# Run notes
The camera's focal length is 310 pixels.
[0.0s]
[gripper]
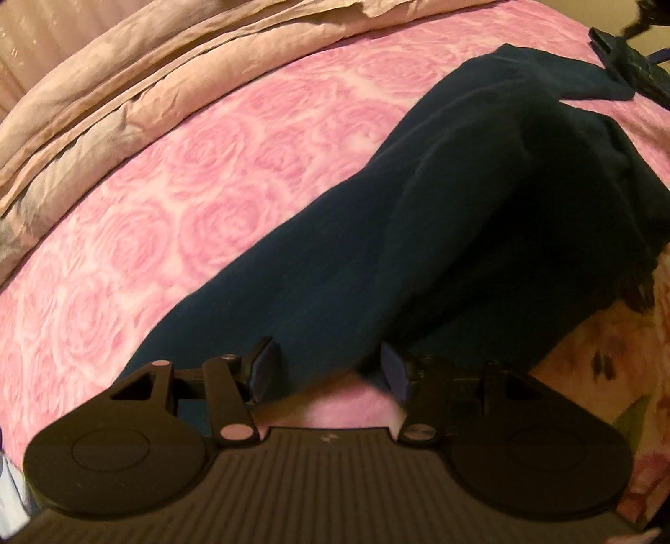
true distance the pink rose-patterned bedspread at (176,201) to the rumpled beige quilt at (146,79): 220mm
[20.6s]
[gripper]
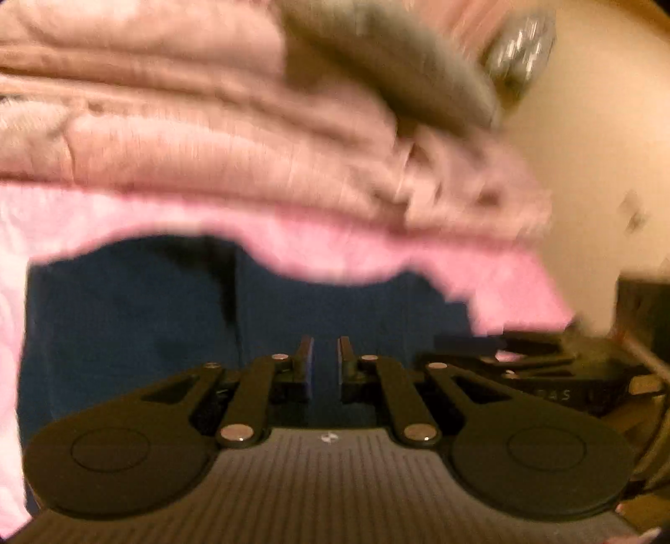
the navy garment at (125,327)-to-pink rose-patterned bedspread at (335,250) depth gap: 174mm
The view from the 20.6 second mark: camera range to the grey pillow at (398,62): 301mm
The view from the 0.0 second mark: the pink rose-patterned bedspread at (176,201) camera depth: 316mm
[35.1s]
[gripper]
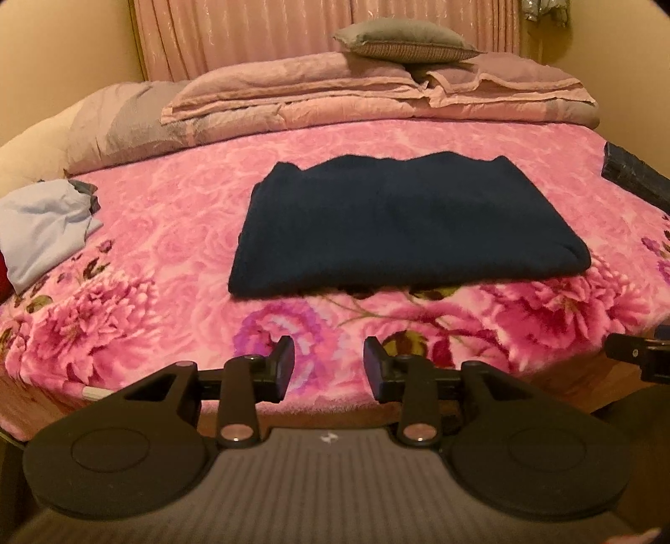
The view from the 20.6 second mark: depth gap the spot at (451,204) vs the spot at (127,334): 268mm
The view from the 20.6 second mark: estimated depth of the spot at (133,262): 210mm
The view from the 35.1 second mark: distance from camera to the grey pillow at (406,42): 677mm
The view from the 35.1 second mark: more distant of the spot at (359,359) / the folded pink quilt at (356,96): the folded pink quilt at (356,96)
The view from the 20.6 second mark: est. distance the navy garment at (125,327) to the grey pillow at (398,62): 376mm
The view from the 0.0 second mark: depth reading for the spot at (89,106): 308mm
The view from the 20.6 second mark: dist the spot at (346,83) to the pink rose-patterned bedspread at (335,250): 199mm
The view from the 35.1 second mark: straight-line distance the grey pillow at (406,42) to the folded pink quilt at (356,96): 224mm
